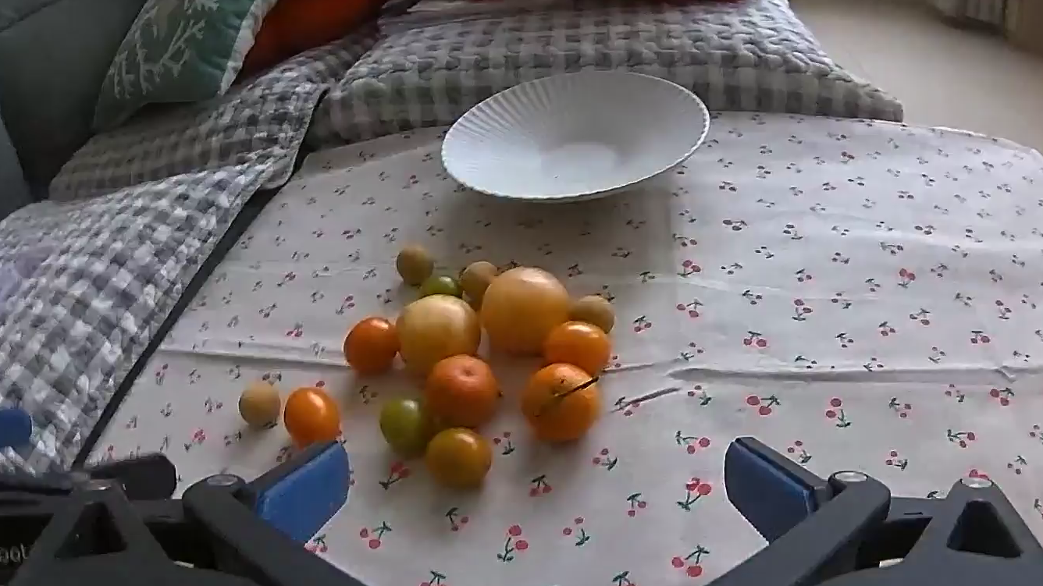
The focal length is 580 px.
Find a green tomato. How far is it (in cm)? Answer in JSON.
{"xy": [408, 431], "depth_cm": 26.6}
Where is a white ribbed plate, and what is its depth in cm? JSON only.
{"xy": [590, 132], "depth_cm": 49.9}
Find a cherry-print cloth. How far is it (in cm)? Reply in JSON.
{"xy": [902, 304], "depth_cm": 34.4}
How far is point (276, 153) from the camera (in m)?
0.510
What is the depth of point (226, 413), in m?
0.303
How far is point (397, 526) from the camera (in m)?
0.247
